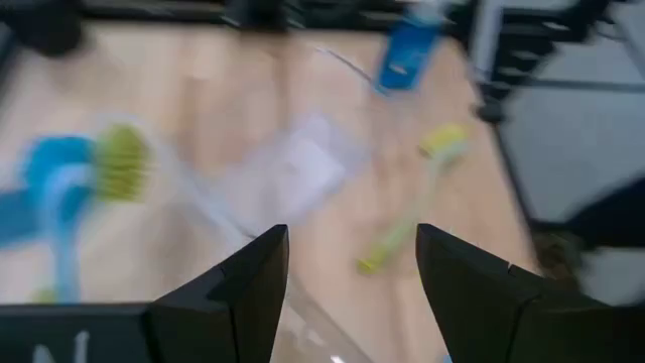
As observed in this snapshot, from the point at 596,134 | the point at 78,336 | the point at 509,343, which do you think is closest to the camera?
the point at 78,336

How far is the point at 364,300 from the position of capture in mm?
385

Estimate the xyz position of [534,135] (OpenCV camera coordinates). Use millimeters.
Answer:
(1025, -240, 1584)

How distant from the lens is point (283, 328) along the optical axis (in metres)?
0.362

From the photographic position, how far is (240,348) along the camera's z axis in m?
0.064

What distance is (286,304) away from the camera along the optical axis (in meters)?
0.373

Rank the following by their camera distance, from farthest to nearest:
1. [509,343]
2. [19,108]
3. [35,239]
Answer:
[19,108]
[35,239]
[509,343]

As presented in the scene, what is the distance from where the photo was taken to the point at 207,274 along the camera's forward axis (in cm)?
7.1

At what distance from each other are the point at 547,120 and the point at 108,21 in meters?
1.851

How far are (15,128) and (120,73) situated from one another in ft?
0.490

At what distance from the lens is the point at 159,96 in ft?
1.556

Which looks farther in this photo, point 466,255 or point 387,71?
point 387,71

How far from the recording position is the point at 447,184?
468 mm

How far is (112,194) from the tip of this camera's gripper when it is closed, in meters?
0.239

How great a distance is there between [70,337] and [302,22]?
0.596 meters

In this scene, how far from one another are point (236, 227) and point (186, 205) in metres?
0.069

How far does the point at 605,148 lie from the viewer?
63.19 inches

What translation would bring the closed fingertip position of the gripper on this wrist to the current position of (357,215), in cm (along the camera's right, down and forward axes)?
(3.2, 2.1, 32.1)

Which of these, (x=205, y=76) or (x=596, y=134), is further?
(x=596, y=134)

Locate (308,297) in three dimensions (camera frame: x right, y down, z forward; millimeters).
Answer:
(-19, 132, 379)

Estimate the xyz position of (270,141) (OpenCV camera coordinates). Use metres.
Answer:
(-0.078, -0.061, 0.463)

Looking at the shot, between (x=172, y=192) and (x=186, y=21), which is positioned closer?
(x=172, y=192)

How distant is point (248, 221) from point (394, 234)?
18.2cm

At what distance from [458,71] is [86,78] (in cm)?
59.4

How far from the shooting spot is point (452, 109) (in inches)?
20.93

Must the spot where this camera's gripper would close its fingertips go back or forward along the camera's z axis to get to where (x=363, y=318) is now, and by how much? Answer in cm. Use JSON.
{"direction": "forward", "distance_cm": 26.7}

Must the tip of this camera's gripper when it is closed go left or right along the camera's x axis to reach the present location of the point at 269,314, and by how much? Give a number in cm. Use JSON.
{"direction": "left", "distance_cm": 2.4}
